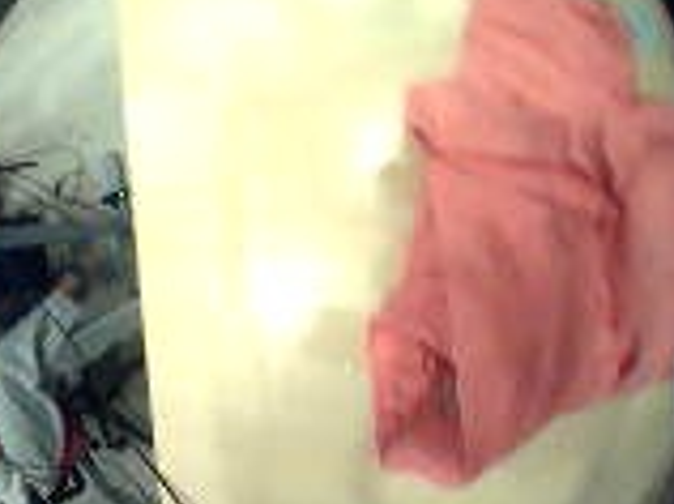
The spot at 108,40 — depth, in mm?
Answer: 1083
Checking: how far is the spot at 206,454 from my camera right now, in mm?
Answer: 304
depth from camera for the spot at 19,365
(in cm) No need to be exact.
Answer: 51
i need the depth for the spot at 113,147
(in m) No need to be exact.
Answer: 1.14
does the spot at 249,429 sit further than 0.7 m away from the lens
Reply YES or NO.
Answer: NO
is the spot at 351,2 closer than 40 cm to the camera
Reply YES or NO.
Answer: YES
